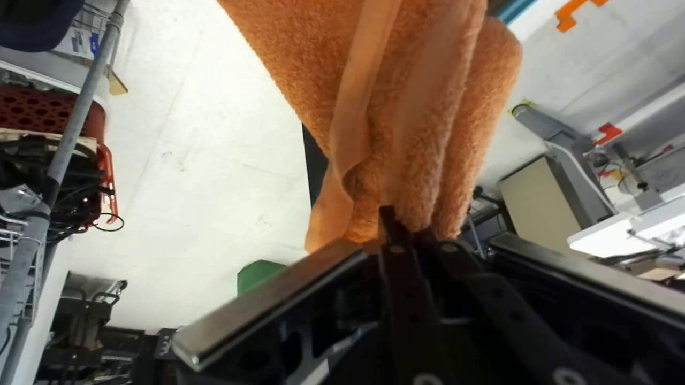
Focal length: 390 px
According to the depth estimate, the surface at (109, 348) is 2.55 m from the camera.
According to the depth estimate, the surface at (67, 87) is 0.91 m from the camera.
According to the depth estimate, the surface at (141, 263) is 2.14 m from the camera.
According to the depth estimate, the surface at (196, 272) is 2.27 m from the camera.
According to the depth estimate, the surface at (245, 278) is 2.23 m from the camera.
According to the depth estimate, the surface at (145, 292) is 2.46 m from the camera.
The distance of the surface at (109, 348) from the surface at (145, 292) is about 0.48 m.
